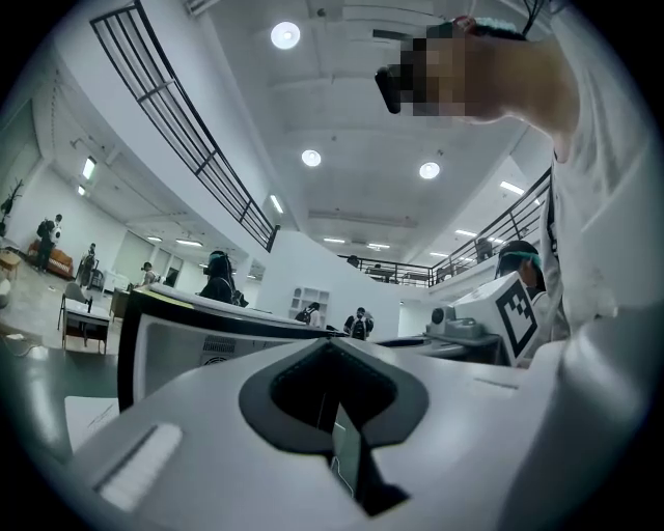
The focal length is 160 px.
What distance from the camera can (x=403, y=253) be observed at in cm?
857.6

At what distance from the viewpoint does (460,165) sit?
134.17 inches

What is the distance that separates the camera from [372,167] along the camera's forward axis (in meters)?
4.533

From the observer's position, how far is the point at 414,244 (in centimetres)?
768.8

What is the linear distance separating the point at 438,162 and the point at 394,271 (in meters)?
4.452

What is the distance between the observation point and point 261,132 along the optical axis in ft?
10.580

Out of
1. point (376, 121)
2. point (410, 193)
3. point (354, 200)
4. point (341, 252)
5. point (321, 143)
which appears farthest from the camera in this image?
point (341, 252)

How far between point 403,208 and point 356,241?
11.136 feet

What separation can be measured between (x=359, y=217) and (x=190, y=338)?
23.564 ft

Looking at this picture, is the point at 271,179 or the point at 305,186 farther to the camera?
the point at 305,186

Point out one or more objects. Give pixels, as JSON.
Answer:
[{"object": "fridge", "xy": [177, 342]}]

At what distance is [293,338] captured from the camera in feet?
1.022

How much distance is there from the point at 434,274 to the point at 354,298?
436.2 cm

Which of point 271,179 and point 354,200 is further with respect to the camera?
point 354,200

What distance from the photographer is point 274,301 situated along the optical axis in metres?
4.220

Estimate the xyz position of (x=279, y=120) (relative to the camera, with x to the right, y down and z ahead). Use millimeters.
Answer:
(-1377, -4034, 3474)

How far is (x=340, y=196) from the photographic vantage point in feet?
19.697

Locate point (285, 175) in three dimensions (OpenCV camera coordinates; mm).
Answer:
(-1463, -2995, 4975)
